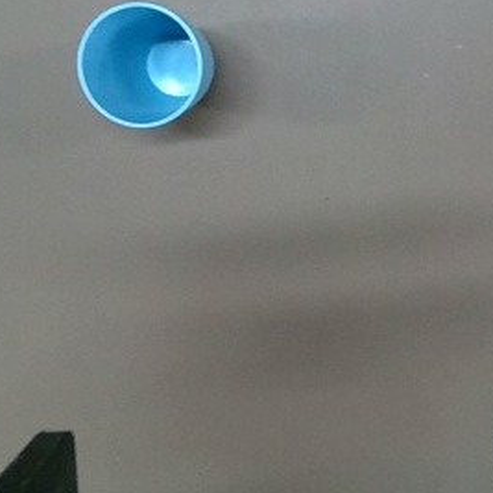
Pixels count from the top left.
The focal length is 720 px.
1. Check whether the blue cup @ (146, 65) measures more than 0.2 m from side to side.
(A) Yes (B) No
(B)
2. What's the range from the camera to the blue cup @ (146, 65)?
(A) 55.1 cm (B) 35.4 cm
(A)
